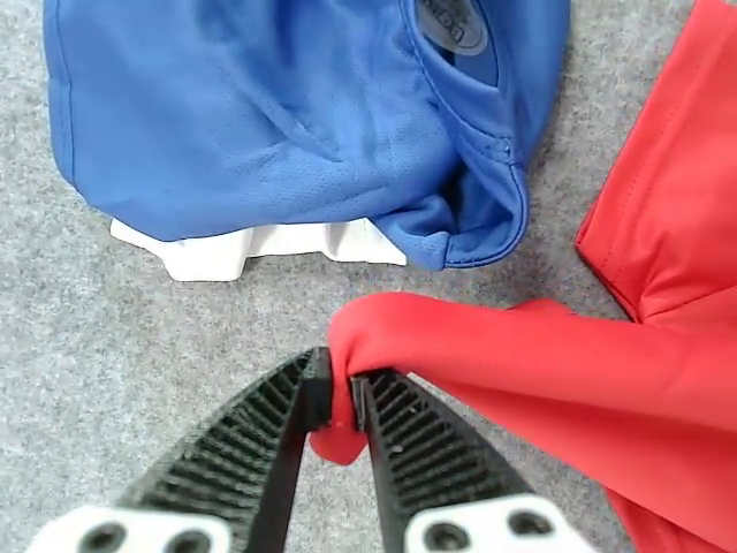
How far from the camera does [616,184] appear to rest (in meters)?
0.192

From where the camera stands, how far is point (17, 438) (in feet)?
0.827

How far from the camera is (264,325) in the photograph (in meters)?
0.230

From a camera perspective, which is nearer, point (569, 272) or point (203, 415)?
point (569, 272)

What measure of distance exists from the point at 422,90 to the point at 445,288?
7.9 centimetres

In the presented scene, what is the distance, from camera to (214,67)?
6.74 inches

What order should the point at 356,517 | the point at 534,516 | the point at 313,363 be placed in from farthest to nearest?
1. the point at 356,517
2. the point at 313,363
3. the point at 534,516

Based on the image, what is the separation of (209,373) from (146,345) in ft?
0.105

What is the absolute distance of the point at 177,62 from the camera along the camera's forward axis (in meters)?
0.173

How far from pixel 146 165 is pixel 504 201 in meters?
0.126

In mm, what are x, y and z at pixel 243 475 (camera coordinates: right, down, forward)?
(-19, 34, 86)

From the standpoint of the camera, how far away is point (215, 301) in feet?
0.763

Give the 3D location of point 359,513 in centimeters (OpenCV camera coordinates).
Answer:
(0.1, 10.4, 22.6)

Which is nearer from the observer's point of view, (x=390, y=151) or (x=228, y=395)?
(x=390, y=151)

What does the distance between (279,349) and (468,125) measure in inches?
5.05

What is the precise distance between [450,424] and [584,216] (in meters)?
0.136

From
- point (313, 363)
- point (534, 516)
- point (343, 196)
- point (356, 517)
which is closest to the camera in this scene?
point (534, 516)

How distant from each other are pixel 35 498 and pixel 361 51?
10.00 inches

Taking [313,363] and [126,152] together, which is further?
[126,152]

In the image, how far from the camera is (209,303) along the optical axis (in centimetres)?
23.3

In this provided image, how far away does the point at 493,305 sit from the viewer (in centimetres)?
21.3

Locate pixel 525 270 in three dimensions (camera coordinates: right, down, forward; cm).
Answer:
(6.8, 0.0, 21.0)

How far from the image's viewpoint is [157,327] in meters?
0.237
